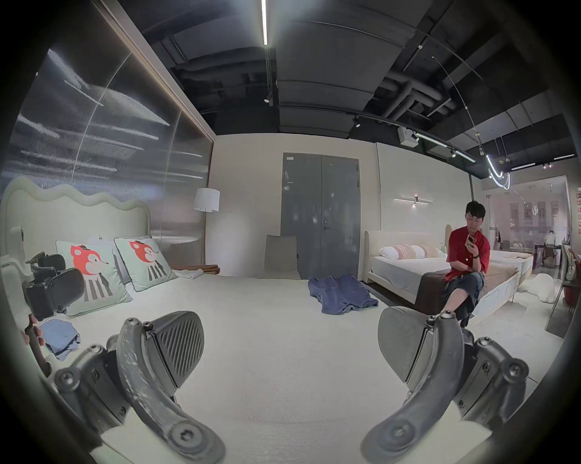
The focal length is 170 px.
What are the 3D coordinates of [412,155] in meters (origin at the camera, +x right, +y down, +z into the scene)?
(2.741, -1.733, 2.982)

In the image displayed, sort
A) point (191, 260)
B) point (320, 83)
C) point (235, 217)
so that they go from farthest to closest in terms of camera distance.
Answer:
point (235, 217) → point (191, 260) → point (320, 83)

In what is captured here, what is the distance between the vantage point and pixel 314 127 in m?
2.73

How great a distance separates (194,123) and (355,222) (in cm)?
323.1

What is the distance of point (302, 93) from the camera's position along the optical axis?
6.069 feet

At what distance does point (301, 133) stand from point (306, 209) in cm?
148.9

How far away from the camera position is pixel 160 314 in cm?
57.8

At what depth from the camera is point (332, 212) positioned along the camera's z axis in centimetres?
296.3

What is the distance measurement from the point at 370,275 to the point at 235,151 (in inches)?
129.74

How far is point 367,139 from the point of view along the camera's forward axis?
2977 mm

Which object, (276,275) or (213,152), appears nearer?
(276,275)

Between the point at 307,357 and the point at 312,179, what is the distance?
112.39 inches

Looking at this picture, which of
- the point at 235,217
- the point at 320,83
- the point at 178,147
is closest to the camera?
the point at 320,83

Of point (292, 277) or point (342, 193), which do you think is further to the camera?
point (342, 193)

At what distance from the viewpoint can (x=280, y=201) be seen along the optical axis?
2919 millimetres

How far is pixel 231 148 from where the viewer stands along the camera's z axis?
113.70 inches

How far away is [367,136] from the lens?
2.98m

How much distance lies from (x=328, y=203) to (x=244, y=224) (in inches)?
59.79

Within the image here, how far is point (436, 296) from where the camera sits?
1.13 metres

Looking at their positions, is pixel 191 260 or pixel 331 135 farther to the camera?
pixel 331 135

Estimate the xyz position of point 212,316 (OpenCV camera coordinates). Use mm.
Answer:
(-347, 376, 660)

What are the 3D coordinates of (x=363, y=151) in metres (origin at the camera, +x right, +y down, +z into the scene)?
(1.454, -1.608, 2.978)

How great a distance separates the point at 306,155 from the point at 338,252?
1.85 meters
